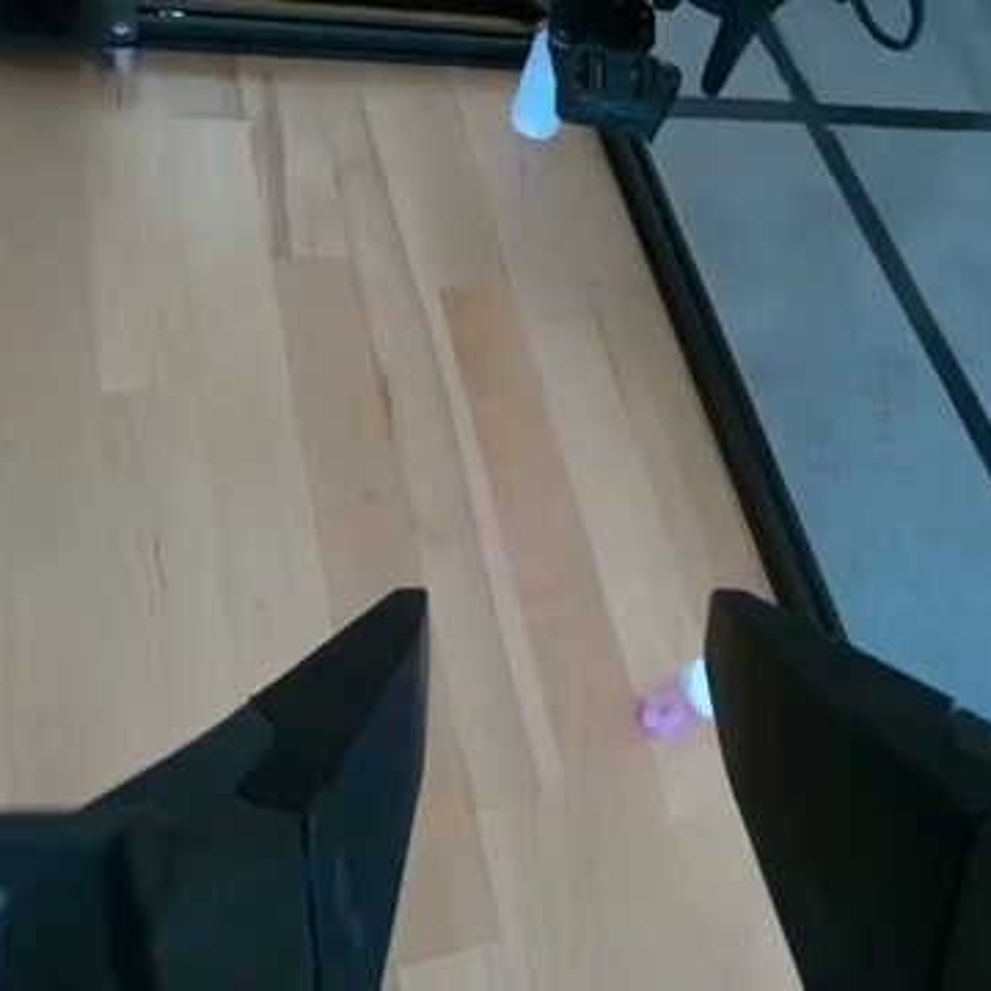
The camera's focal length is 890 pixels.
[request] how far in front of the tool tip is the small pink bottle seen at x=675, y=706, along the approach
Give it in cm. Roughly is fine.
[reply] 27 cm
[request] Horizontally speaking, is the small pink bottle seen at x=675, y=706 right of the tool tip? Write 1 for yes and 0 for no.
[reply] 1
